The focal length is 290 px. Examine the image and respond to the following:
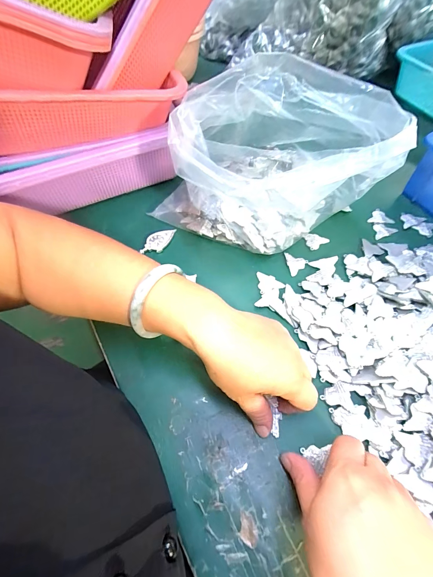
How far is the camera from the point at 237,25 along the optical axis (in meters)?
0.642

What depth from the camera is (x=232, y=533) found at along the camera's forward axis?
0.727 feet

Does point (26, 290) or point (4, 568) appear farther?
point (26, 290)

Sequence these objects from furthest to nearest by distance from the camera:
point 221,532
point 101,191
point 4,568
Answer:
point 101,191 > point 221,532 > point 4,568

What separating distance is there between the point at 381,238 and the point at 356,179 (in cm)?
13.2

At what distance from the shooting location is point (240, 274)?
13.93 inches

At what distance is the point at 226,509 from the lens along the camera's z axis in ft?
0.750

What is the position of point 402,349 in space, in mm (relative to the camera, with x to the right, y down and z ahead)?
(181, 59, 279)

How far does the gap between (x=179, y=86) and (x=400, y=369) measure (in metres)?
0.390

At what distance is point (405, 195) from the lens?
42.6cm

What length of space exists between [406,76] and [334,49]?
159mm

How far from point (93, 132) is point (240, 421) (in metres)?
0.362

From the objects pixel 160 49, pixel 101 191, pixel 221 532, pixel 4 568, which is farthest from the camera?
pixel 101 191

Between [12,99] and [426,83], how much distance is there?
68.8 centimetres

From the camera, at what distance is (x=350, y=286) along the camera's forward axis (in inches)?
13.11

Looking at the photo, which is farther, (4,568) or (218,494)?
(218,494)

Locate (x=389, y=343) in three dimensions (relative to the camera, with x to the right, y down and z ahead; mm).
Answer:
(172, 55, 284)

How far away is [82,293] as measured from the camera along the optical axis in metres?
0.242

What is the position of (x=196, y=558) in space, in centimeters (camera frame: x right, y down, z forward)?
(-1.5, 20.3, 21.5)

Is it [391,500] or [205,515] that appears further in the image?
[205,515]

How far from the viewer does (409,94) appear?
577 millimetres

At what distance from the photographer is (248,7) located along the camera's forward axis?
0.625 metres

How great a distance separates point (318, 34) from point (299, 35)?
0.116 feet
